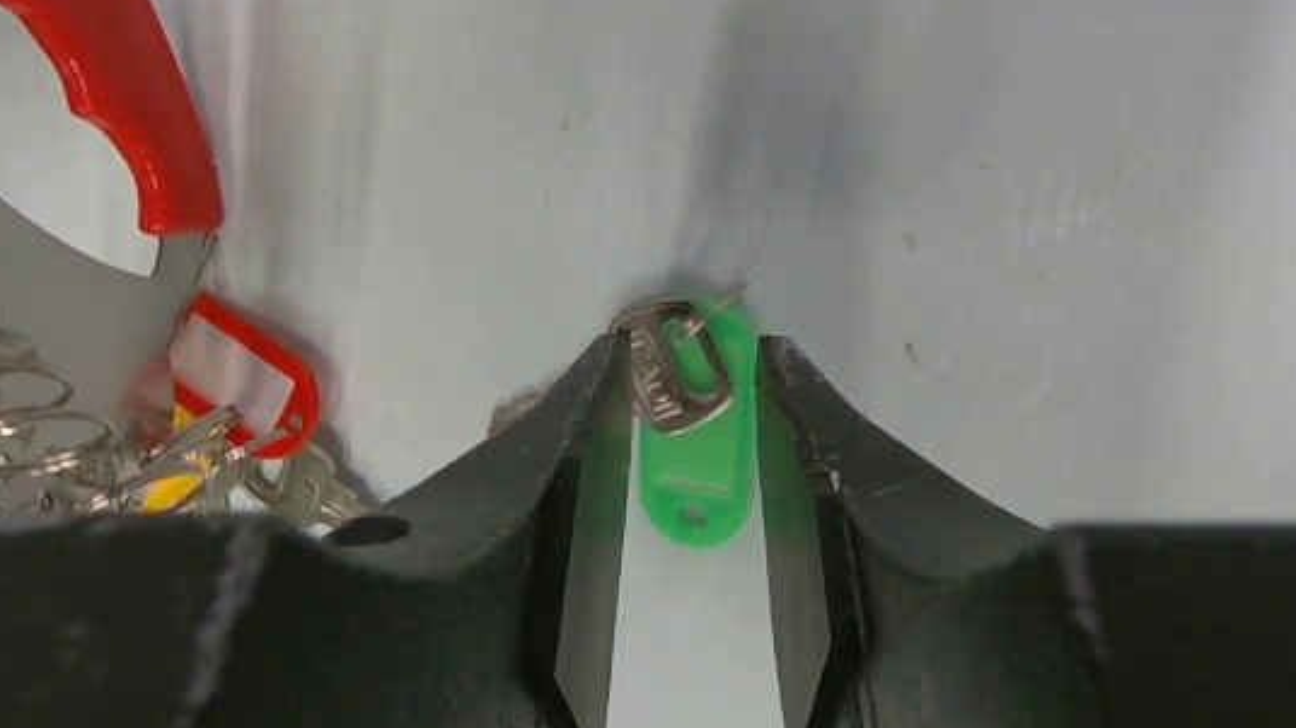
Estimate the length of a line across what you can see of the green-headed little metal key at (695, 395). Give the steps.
Physical span ≈ 5.0 cm
Edges: (679, 300), (720, 543)
Apparent span = √((720 - 679)² + (543 - 300)²) = 246 px
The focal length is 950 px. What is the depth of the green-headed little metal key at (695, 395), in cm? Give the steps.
Distance from the camera = focal length × physical span / apparent span = 950 × 5.0 / 246 = 19.3 cm
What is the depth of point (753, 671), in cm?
19.2
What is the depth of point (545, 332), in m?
0.189
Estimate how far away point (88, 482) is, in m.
0.155
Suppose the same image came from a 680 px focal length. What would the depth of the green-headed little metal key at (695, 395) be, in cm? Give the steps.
Distance from the camera = focal length × physical span / apparent span = 680 × 5.0 / 246 = 13.8 cm
